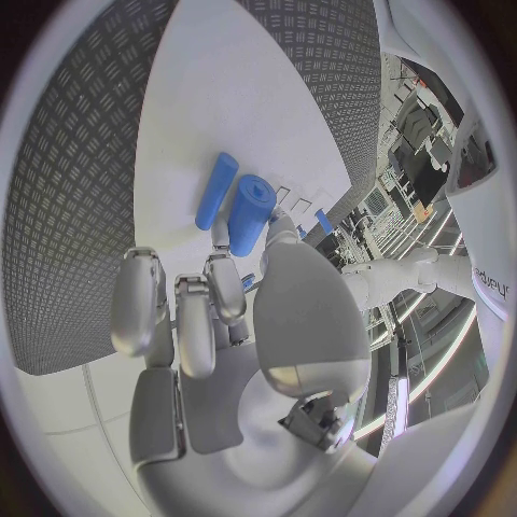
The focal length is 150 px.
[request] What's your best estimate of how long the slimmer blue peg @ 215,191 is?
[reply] Roughly 5.0 cm.
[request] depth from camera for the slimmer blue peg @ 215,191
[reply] Estimated at 8.9 cm.
